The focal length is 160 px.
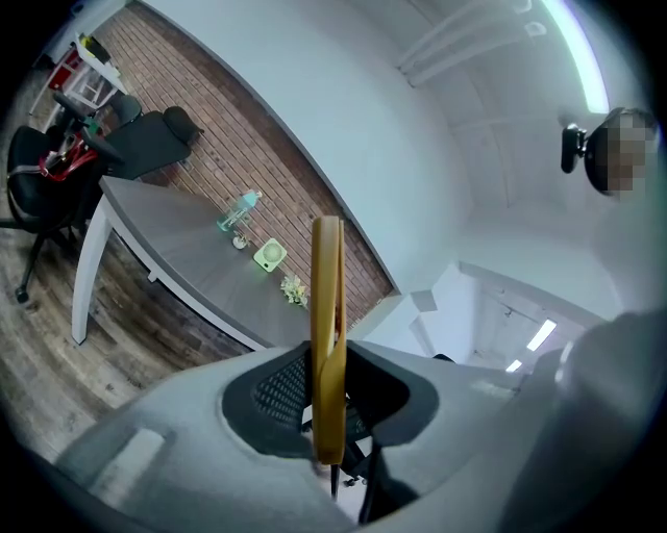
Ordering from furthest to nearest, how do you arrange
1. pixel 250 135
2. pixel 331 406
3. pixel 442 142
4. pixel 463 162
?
pixel 463 162
pixel 442 142
pixel 250 135
pixel 331 406

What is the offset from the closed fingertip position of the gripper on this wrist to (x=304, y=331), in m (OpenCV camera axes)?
(-0.126, 0.239, 0.540)

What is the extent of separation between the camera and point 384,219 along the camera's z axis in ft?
3.931

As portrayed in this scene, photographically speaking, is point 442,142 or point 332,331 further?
point 442,142

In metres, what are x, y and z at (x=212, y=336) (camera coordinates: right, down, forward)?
(-0.916, 0.553, 0.972)

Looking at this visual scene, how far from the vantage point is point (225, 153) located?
791mm

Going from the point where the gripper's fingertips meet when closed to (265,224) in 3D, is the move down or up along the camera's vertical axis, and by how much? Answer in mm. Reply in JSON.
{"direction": "up", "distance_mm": 335}

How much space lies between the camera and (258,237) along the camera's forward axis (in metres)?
1.035

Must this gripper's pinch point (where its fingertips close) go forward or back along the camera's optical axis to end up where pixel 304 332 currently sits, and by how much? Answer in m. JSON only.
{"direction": "forward", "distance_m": 0.530}

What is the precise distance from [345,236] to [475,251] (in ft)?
4.850

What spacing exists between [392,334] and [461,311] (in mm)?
1791

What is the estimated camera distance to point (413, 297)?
4.951 ft

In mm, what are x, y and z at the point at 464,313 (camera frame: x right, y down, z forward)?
(2487, 924, 2372)

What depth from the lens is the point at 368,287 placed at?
150.4cm

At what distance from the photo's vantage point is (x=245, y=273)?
1.935 ft

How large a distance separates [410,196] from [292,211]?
1.005 meters

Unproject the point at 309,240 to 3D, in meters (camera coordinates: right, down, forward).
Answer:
(-0.173, -0.181, 1.173)

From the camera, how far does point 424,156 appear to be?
1.174m

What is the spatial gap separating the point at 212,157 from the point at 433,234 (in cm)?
201.1

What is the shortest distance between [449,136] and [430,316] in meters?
2.238

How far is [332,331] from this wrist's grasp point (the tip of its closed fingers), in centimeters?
2.3

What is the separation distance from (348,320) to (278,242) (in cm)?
100.7

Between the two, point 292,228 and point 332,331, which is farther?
point 292,228

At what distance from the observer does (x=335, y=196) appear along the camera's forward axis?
3.553 ft

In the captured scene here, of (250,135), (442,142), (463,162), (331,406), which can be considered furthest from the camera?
(463,162)

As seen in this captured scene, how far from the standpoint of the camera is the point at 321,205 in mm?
1130

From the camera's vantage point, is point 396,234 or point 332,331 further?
point 396,234
